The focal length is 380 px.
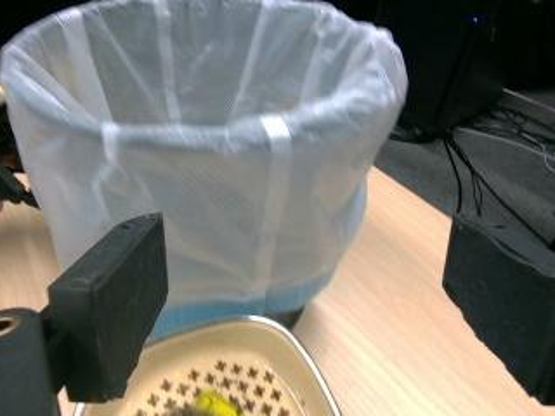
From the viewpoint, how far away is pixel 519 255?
0.075m

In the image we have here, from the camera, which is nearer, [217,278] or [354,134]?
[354,134]

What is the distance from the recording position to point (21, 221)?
0.473m

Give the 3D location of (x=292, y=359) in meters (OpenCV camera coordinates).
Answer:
(0.010, 0.099, 0.245)

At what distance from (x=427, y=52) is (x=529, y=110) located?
92.5 centimetres

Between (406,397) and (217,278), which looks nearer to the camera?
(217,278)

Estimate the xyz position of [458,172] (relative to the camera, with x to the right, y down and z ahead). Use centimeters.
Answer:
(82.2, -16.1, 171.6)

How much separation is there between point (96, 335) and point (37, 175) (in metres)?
0.156

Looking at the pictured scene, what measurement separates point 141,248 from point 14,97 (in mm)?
149

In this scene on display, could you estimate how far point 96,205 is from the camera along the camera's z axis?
18.0 cm

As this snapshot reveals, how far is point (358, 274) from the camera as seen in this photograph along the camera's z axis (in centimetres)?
45.3

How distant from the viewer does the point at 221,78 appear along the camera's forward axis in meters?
0.358

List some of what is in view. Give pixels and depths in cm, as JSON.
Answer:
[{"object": "bin", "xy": [208, 148], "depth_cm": 16.2}]

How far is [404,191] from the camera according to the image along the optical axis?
1.890 feet

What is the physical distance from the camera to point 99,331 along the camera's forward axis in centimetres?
6.6

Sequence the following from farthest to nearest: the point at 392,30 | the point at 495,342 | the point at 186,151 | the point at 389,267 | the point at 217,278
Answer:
the point at 392,30, the point at 389,267, the point at 217,278, the point at 186,151, the point at 495,342

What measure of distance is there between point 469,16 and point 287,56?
1.475 metres

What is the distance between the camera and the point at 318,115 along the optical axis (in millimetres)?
175
